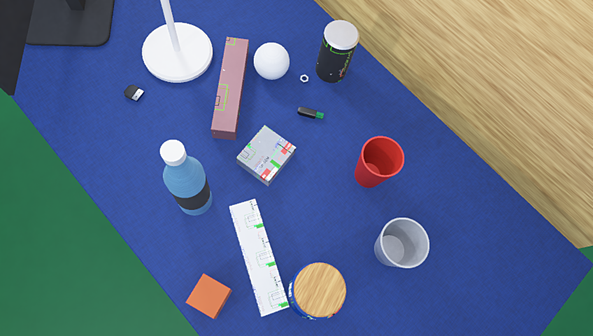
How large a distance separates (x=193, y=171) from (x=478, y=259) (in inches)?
21.23

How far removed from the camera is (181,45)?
828mm

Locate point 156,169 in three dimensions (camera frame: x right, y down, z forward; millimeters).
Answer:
(-258, 2, 753)

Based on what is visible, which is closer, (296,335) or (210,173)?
(296,335)

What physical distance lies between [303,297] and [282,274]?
11.3 cm

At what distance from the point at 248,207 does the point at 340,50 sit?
32.8cm

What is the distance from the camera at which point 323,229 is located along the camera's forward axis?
746 millimetres

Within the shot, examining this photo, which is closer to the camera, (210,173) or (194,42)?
(210,173)

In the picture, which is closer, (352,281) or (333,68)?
(352,281)

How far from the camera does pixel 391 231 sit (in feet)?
2.404

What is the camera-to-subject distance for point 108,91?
79.7 cm

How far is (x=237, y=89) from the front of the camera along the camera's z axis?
2.568ft

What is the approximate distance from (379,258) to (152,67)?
56.5 cm

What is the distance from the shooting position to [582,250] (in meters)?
1.800

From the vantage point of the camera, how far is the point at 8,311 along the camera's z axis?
4.891 feet

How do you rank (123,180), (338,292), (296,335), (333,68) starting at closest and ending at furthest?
(338,292) < (296,335) < (123,180) < (333,68)

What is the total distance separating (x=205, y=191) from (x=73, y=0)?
1.645 ft

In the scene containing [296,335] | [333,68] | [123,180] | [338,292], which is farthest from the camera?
[333,68]

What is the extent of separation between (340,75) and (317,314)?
1.527 feet

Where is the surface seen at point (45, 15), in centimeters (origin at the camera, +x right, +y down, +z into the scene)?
(-50.8, -30.8, 82.9)

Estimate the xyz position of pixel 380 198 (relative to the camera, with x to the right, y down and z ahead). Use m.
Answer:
(0.159, 0.058, 0.778)

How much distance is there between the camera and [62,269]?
1.558 metres

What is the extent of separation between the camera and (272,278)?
670mm
